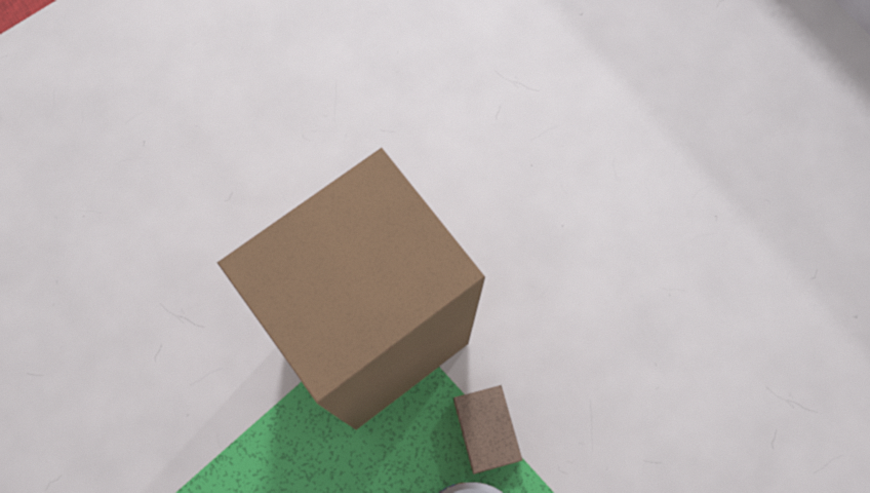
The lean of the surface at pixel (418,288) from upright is 90°.
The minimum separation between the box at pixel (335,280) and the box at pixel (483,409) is 3cm.
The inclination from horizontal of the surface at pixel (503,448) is 0°.
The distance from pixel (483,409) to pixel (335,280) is 24cm.
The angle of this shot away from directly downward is 16°.
